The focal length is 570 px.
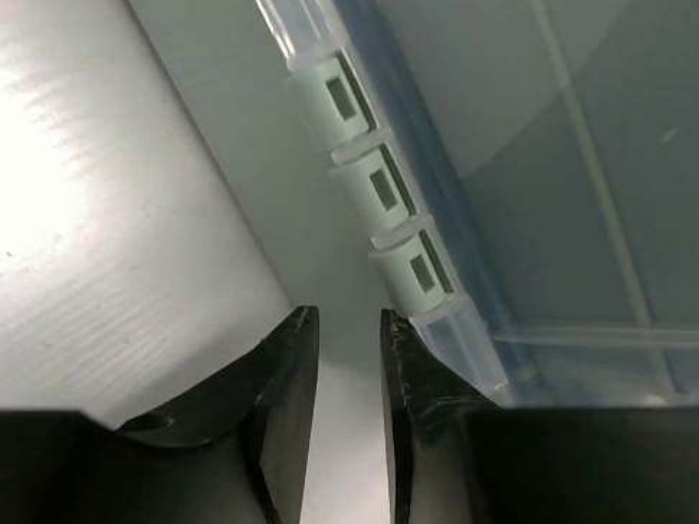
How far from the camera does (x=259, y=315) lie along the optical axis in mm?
220

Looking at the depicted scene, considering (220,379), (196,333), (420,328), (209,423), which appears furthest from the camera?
(196,333)

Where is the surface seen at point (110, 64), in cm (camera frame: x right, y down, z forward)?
(-8.0, -6.7, 19.1)

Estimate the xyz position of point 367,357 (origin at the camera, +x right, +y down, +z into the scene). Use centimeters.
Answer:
(0.8, 4.1, 24.2)

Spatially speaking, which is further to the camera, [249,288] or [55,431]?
[249,288]

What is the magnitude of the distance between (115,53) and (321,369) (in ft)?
0.46

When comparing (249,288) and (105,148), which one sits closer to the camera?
(105,148)

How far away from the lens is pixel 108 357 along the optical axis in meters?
0.19

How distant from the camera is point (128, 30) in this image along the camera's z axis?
19.5cm

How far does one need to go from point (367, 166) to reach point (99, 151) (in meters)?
0.12

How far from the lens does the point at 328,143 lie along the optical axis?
4.47 inches

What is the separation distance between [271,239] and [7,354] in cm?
9.3

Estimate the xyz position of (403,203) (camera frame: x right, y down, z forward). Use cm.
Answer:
(1.1, -1.2, 11.8)

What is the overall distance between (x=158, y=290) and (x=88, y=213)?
34mm

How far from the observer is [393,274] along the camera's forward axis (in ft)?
0.39

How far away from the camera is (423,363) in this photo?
0.10 meters

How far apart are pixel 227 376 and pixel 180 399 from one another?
0.036ft

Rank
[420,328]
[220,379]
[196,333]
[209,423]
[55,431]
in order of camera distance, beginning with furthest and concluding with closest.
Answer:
[196,333] > [420,328] > [220,379] > [209,423] > [55,431]

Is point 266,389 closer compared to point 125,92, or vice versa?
point 266,389

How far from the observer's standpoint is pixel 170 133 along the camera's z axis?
0.663 feet

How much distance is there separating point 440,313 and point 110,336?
119 millimetres

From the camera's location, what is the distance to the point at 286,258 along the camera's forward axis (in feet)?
0.71

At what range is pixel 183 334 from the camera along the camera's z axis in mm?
202
